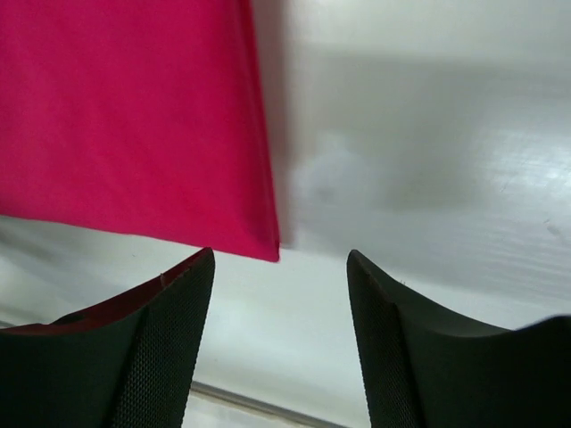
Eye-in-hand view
depth check: the spot at (262, 332) vs the spot at (296, 188), which is farther
Answer:
The spot at (262, 332)
Verify: the spot at (198, 119) has smaller depth from the camera than the spot at (244, 393). Write 1 for yes and 0 for no.
Answer:
1
Which has the larger distance to the camera, the spot at (434, 192) or the spot at (327, 284)?
Answer:
The spot at (327, 284)
camera to the spot at (245, 406) distance pls
Answer:
About 32.5 centimeters
Distance between the spot at (434, 192) and the spot at (296, 188) please
Answer:
About 6.0 centimeters
